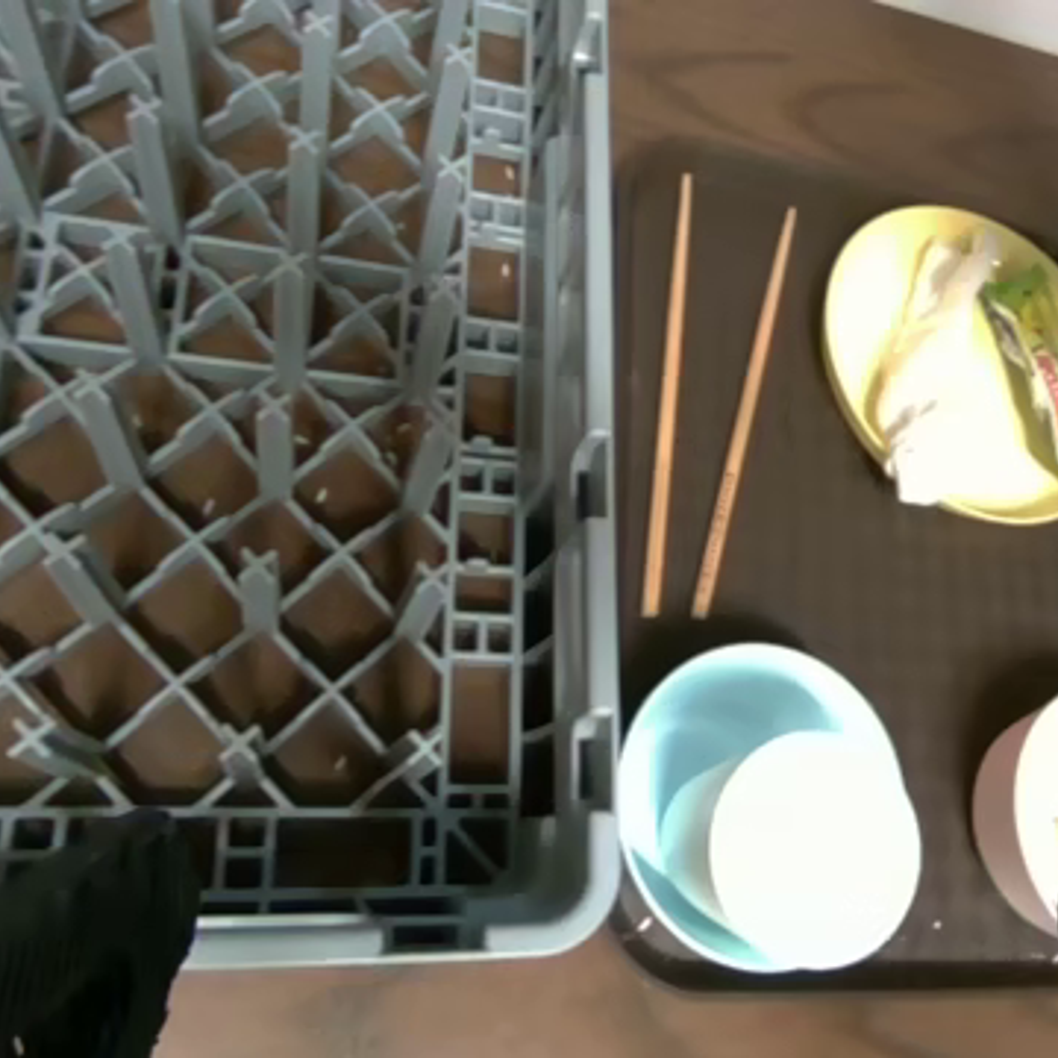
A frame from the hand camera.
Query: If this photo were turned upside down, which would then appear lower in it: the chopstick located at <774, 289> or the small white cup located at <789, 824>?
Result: the chopstick
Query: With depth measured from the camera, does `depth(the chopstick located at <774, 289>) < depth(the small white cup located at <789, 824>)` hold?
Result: no
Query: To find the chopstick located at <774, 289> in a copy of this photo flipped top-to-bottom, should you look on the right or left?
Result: right
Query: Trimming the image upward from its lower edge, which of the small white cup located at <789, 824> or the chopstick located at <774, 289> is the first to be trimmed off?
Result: the small white cup
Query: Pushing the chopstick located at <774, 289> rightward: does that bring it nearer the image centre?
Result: no
